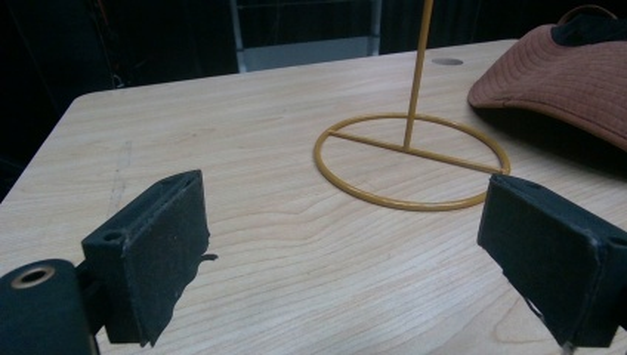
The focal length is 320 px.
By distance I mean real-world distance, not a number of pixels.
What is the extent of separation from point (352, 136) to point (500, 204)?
223 mm

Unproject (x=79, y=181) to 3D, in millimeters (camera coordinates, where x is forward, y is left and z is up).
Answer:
(262, 193, -3)

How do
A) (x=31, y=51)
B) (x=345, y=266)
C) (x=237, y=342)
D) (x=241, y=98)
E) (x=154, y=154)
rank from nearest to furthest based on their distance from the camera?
(x=237, y=342) → (x=345, y=266) → (x=154, y=154) → (x=241, y=98) → (x=31, y=51)

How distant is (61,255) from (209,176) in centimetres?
10.7

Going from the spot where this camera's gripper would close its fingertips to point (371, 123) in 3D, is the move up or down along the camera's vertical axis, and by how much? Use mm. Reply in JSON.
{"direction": "up", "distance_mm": 64}

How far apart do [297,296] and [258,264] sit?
0.032 metres

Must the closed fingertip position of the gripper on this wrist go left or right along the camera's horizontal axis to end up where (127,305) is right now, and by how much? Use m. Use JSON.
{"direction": "left", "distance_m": 0.047}

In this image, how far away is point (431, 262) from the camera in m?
0.177

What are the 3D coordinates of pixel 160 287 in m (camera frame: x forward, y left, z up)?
(0.072, 0.034, -0.025)

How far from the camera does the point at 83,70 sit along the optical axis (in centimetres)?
118.1

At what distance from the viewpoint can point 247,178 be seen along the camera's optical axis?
0.839 ft

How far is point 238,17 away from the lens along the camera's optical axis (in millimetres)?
1625

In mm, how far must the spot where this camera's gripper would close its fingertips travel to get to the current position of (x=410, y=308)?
77

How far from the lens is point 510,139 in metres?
0.297

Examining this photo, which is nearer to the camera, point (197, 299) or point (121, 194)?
point (197, 299)

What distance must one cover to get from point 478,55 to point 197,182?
61.0cm

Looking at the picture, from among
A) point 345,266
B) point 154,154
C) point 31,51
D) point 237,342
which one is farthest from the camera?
point 31,51

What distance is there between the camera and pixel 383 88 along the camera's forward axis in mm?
431

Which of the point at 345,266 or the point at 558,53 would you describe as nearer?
the point at 345,266

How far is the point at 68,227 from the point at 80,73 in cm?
125.7

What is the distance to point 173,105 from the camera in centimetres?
40.1

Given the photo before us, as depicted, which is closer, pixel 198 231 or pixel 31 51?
pixel 198 231

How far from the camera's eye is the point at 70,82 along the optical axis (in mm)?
1152

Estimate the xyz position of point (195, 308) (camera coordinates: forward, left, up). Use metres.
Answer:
(0.158, 0.058, -0.064)

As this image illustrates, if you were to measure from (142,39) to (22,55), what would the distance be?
26.83 inches

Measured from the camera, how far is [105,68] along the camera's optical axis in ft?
4.089

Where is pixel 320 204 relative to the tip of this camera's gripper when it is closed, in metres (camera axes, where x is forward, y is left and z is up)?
(0.111, 0.005, -0.011)
